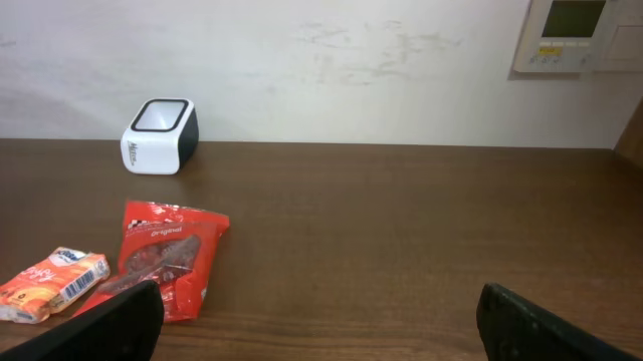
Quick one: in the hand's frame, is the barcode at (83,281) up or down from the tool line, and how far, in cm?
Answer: down by 13.5
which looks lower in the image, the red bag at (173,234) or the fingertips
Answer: the fingertips
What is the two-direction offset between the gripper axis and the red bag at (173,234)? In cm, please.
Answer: left by 14.9; down by 11.7
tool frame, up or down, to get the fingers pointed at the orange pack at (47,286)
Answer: down
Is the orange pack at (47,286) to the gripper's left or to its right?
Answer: left
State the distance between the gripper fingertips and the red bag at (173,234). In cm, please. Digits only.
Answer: 27.9
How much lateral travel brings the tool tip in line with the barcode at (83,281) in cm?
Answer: left by 21.4
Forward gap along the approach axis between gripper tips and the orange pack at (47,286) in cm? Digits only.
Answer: 13.9
